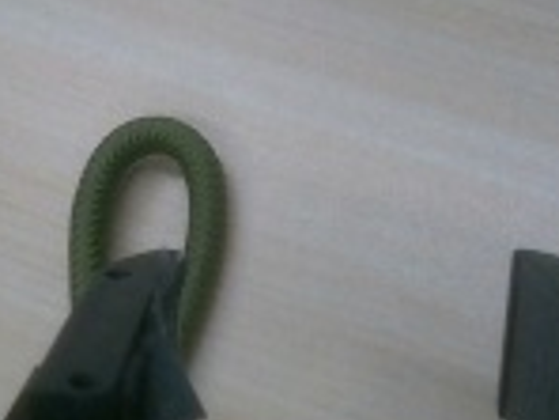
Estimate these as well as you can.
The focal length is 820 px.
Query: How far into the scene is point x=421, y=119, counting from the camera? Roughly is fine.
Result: Roughly 0.15 meters
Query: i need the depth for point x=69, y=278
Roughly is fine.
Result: Roughly 0.15 meters
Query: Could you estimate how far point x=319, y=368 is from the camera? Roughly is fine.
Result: Roughly 0.14 meters
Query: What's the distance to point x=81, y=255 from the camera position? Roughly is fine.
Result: Roughly 0.15 meters
